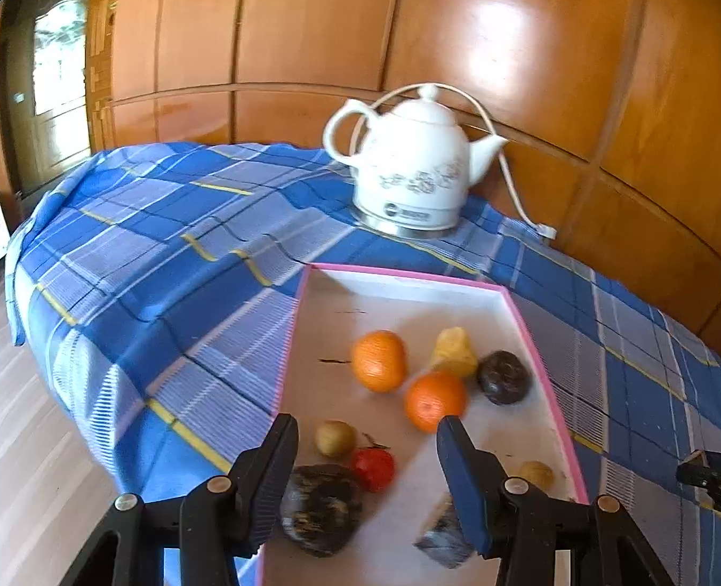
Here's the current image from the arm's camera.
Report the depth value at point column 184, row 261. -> About 31.2 centimetres.
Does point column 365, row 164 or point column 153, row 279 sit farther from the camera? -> Point column 365, row 164.
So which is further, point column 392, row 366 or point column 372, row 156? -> Point column 372, row 156.
